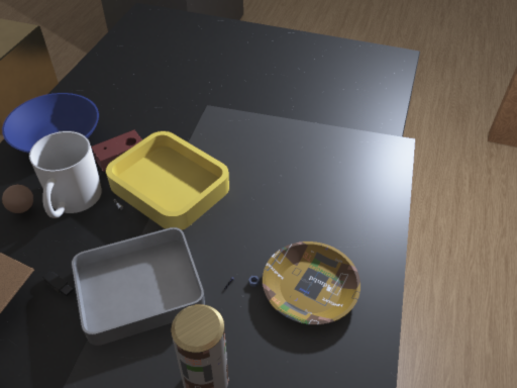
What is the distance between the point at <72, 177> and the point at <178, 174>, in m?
0.17 m
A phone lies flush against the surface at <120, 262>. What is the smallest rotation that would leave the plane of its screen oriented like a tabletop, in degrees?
0 degrees
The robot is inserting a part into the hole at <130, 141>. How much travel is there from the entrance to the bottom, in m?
0.01 m
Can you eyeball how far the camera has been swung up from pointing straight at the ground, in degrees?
43 degrees
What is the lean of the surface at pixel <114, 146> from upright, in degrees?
90 degrees
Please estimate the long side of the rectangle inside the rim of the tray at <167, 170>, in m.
0.15 m
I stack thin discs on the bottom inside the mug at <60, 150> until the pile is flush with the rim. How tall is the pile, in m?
0.09 m
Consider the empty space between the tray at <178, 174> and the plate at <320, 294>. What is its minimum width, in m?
0.14 m
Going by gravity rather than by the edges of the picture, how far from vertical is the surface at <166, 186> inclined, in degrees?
90 degrees
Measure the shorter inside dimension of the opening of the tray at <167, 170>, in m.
0.12 m
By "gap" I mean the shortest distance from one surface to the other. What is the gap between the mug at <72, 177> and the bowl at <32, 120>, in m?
0.03 m
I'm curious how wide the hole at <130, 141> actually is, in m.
0.02 m
